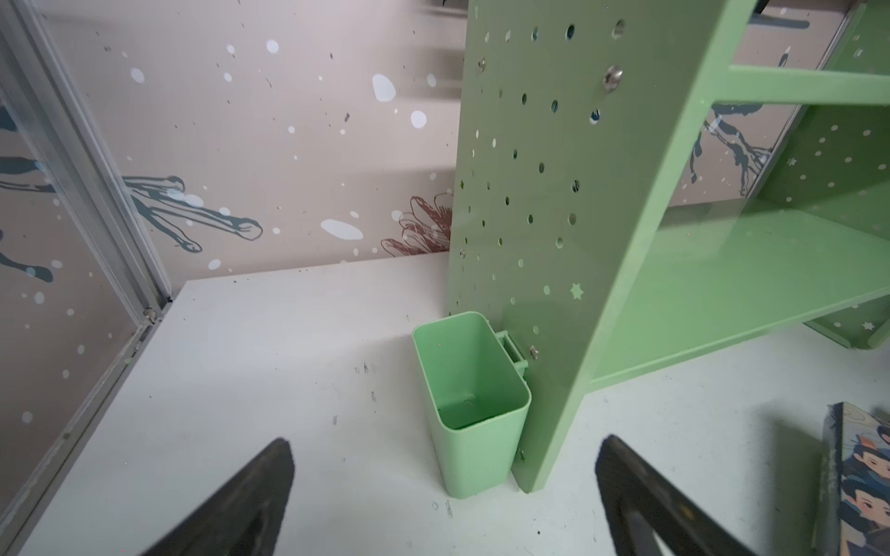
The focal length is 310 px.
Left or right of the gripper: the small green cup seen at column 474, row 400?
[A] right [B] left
A
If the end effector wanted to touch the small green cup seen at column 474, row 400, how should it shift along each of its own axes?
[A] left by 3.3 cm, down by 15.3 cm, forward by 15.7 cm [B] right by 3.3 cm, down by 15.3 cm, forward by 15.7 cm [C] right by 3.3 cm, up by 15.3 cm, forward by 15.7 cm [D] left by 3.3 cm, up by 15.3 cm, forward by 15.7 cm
B
